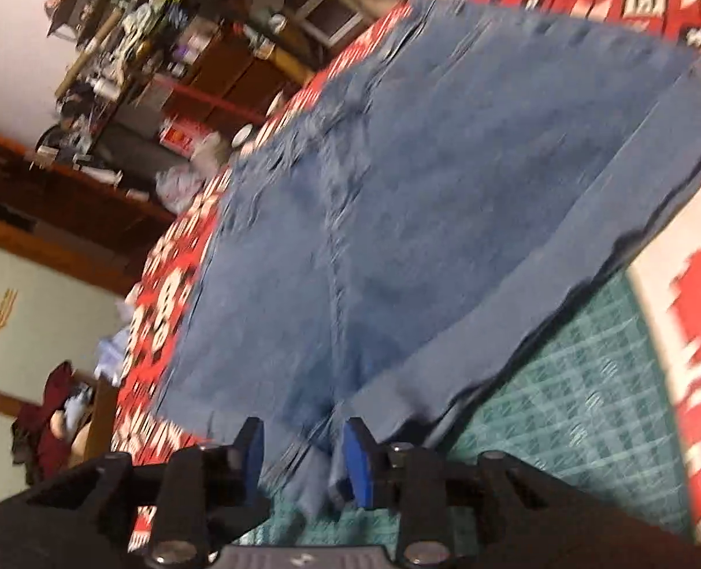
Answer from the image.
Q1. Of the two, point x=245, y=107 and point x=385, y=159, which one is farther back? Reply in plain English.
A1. Point x=245, y=107 is the more distant one.

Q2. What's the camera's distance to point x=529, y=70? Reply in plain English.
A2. Looks like 0.23 meters.

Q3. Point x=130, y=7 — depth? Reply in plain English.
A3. 1.55 meters.

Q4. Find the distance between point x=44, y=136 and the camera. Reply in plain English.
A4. 2.02 meters.

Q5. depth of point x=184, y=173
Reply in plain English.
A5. I'd estimate 2.27 meters.

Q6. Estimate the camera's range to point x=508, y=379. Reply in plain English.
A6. The camera is 0.19 meters from point x=508, y=379.

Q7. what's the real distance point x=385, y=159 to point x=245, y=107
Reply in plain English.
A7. It comes to 1.82 meters.

